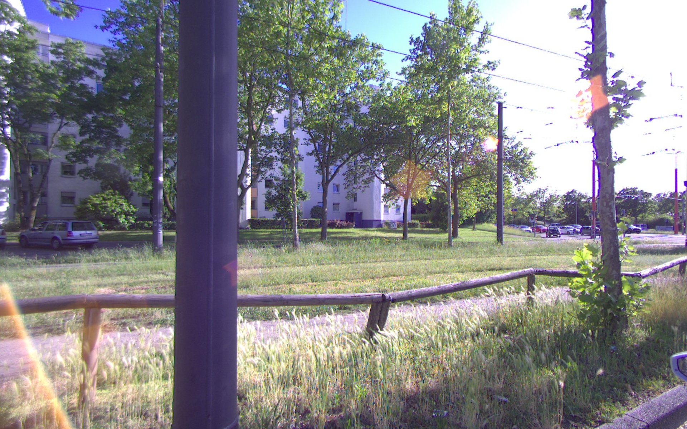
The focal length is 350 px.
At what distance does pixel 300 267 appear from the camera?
9.44m

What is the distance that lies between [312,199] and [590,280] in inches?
1852

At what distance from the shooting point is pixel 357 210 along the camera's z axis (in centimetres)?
5229

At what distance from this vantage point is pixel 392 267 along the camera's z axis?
981cm

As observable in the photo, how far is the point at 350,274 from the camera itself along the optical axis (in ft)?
29.0

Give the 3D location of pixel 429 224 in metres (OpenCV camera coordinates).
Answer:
(13.61, 1.16, 57.64)

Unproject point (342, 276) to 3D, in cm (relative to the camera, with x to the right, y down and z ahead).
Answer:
(-9, 140, 864)

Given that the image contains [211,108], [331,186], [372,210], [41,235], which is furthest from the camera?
[331,186]

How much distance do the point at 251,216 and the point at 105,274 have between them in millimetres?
32394

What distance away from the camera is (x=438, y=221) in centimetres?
4997

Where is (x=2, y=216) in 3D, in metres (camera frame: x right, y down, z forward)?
(-28.59, -0.05, 29.29)

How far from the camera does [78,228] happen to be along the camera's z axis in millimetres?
17753

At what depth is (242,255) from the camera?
37.5ft

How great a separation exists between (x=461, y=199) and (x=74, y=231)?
3587cm

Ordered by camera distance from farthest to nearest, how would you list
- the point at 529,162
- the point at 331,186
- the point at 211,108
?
the point at 331,186, the point at 529,162, the point at 211,108

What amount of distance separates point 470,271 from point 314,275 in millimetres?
4172

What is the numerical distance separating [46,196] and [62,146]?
25.6 feet

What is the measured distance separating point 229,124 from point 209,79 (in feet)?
0.81

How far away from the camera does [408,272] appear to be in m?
8.97

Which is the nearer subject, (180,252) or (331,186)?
(180,252)

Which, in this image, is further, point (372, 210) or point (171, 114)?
point (372, 210)

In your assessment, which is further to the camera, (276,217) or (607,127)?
(276,217)

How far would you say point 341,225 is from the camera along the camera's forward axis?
47713mm
